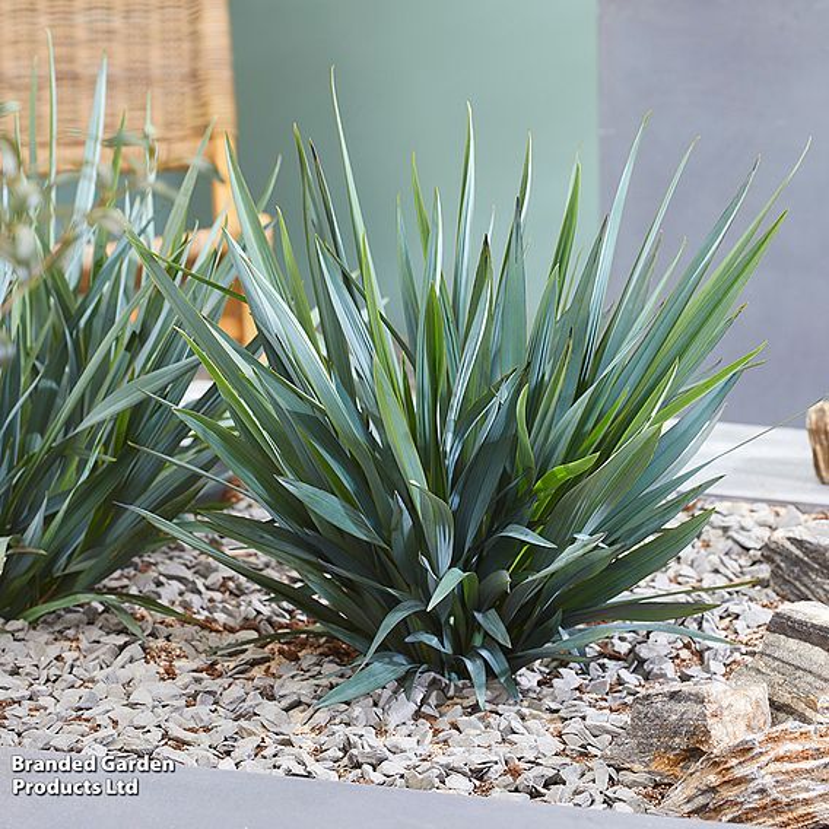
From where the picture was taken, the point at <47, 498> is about 200 cm away.
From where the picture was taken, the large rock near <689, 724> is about 165 cm away.
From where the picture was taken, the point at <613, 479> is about 177 cm away.
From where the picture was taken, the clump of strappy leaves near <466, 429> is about 180 cm away.
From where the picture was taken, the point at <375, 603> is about 187 cm away.
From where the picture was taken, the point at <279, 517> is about 187 cm away.
